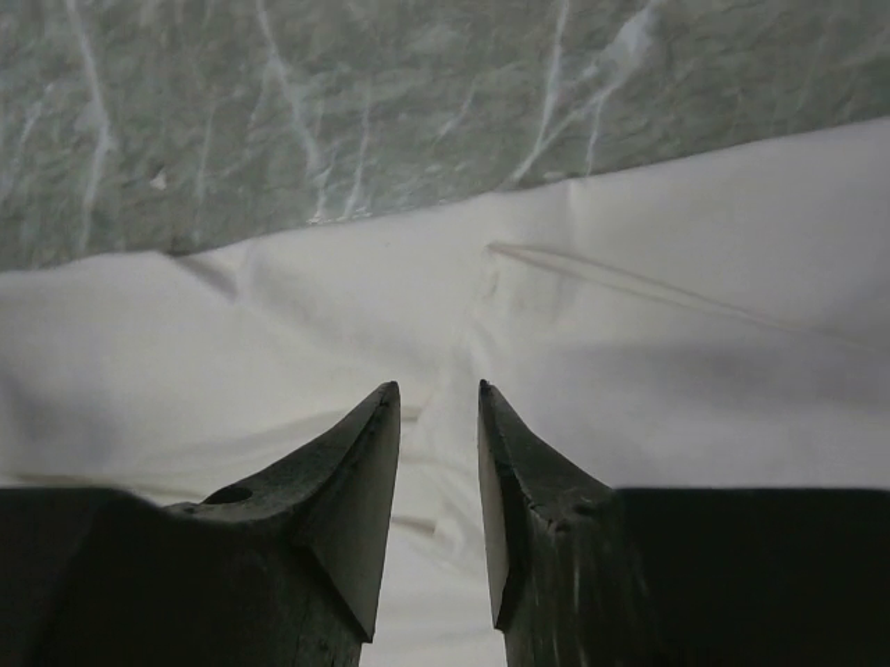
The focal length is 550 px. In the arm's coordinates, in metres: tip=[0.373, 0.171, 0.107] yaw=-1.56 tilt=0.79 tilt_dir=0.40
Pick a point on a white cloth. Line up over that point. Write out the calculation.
White cloth: at (677, 318)
Where the gripper would land: (522, 344)
Error right in the picture ≈ 0.060 m
Error up in the picture ≈ 0.013 m
Picture right, in the arm's axes = (cos(yaw), sin(yaw)) = (cos(-1.56), sin(-1.56)) = (0.011, -1.000)
Picture up, in the arm's axes = (-sin(yaw), cos(yaw)) = (1.000, 0.011)
Move = error right × picture right + error up × picture up = 0.060 × (0.011, -1.000) + 0.013 × (1.000, 0.011) = (0.014, -0.060) m
Target = tip + move = (0.373, 0.171) + (0.014, -0.060) = (0.387, 0.111) m
Length of the move = √(0.014² + (-0.060)²) = 0.062 m
Lined up before the move (within 0.02 m)? 0.062 ≥ 0.02, so no
